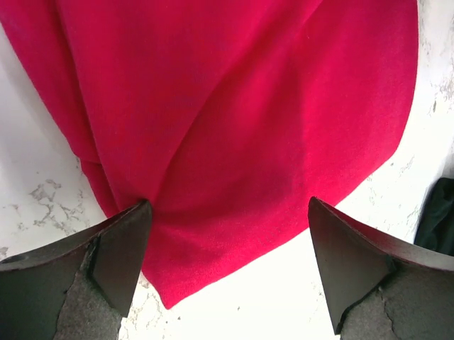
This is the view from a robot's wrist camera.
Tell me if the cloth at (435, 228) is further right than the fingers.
yes
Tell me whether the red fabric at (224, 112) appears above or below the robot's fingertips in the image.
above
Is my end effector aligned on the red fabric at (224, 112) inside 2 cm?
no
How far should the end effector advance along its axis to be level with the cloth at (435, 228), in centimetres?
10.8 cm
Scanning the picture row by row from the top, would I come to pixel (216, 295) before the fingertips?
no
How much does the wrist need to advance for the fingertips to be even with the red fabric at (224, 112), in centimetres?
3.8 cm
